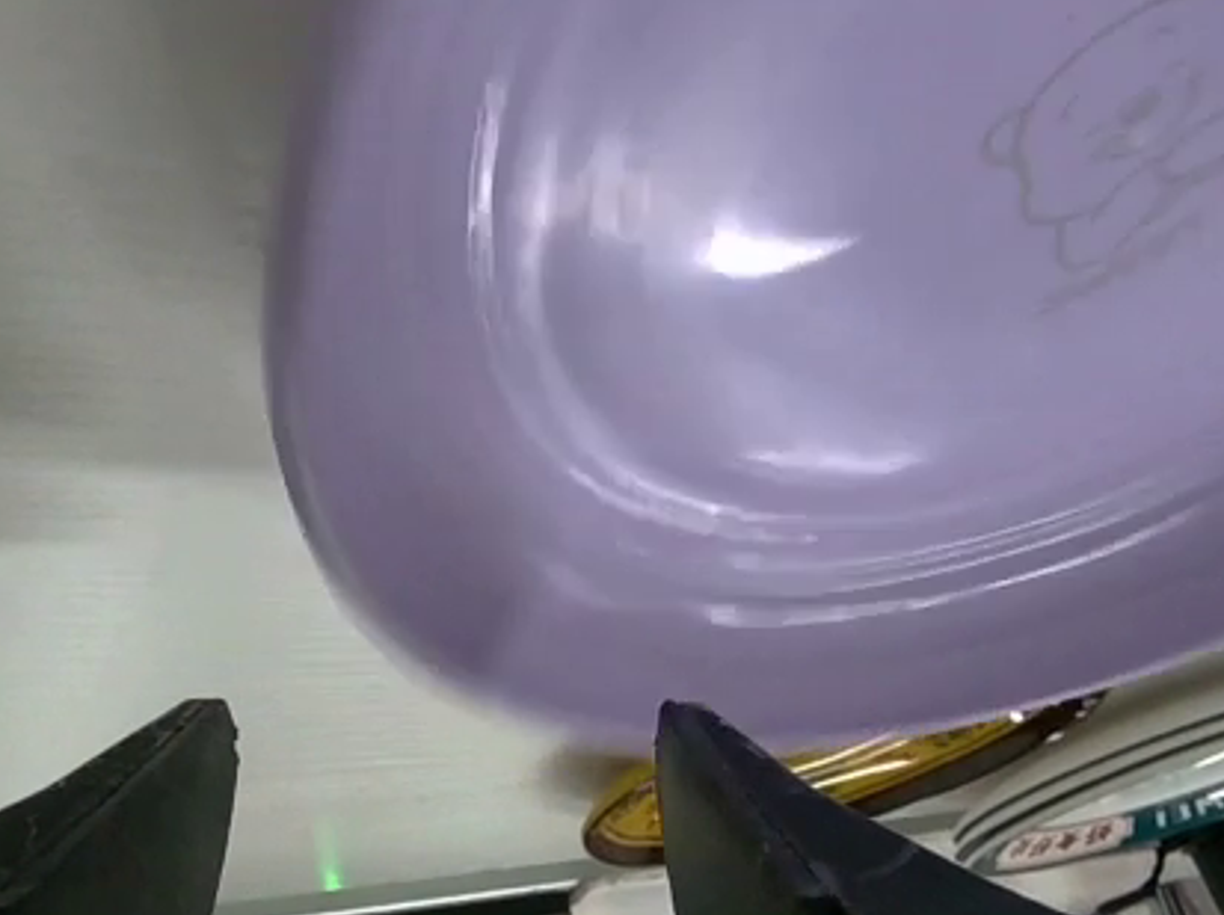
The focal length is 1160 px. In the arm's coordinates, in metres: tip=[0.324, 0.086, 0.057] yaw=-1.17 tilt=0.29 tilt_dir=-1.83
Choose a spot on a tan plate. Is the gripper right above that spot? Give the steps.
Tan plate: at (878, 774)
Spot straight below the gripper: (376, 472)
Gap right in the picture: about 0.139 m
Gap up in the picture: about -0.201 m
Picture right, in the arm's axes = (cos(yaw), sin(yaw)) = (cos(-1.17), sin(-1.17)) = (0.390, -0.921)
Picture up, in the arm's axes = (-sin(yaw), cos(yaw)) = (0.921, 0.390)
Move = gap right * picture right + gap up * picture up = 0.139 * (0.390, -0.921) + (-0.201) * (0.921, 0.390) = (-0.131, -0.206) m
New position = tip + move = (0.324, 0.086) + (-0.131, -0.206) = (0.193, -0.120) m
Distance to move = sqrt((-0.131)^2 + (-0.206)^2) = 0.244 m
Lined up (within 0.02 m)? 0.244 >= 0.02, so no
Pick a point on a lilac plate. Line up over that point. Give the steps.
Lilac plate: at (846, 306)
Spot straight below the gripper: (376, 472)
Gap right in the picture: about 0.065 m
Gap up in the picture: about 0.022 m
Picture right, in the arm's axes = (cos(yaw), sin(yaw)) = (cos(-1.17), sin(-1.17)) = (0.390, -0.921)
Picture up, in the arm's axes = (-sin(yaw), cos(yaw)) = (0.921, 0.390)
Move = gap right * picture right + gap up * picture up = 0.065 * (0.390, -0.921) + 0.022 * (0.921, 0.390) = (0.046, -0.051) m
New position = tip + move = (0.324, 0.086) + (0.046, -0.051) = (0.370, 0.035) m
Distance to move = sqrt(0.046^2 + (-0.051)^2) = 0.069 m
Lined up before the move (within 0.02 m)? 0.069 >= 0.02, so no
